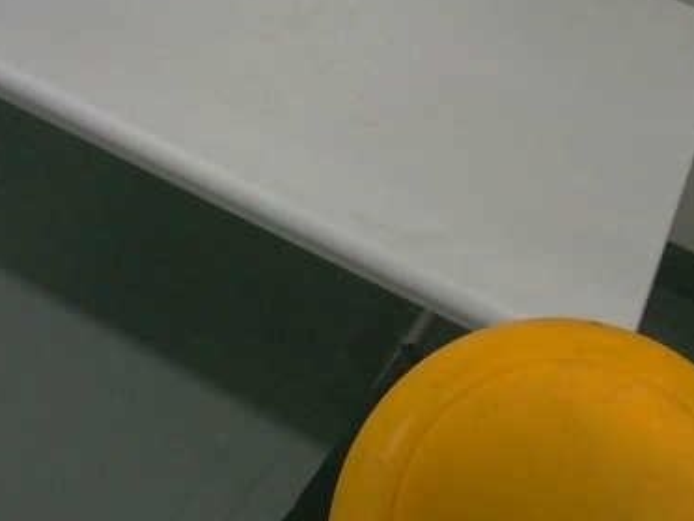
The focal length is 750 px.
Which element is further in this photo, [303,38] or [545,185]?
[303,38]

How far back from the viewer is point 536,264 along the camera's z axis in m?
0.48

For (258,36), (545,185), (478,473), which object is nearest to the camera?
(478,473)

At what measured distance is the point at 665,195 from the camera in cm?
54.0

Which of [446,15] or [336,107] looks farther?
[446,15]

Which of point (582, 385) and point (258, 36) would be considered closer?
point (582, 385)

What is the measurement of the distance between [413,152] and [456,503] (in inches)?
19.45

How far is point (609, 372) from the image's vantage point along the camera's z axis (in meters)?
0.07

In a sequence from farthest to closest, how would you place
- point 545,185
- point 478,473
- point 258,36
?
point 258,36, point 545,185, point 478,473

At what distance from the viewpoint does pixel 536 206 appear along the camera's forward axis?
520mm

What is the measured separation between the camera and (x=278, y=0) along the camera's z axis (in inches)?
25.92

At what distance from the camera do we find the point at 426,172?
531 millimetres

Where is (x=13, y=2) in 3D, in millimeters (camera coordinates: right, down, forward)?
(-259, -203, 612)

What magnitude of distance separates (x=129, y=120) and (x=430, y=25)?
27.9cm

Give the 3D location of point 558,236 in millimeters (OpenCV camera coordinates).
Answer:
(145, -17, 503)

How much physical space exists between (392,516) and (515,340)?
0.062 feet

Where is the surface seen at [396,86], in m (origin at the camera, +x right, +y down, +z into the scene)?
(0.040, -0.140, 0.593)

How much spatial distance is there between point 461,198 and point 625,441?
0.46 metres

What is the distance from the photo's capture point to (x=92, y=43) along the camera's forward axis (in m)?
0.59

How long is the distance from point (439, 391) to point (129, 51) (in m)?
0.57

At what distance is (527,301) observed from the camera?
1.518ft

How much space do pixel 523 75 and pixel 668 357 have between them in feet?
1.95

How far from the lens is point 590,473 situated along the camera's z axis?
6.2 centimetres
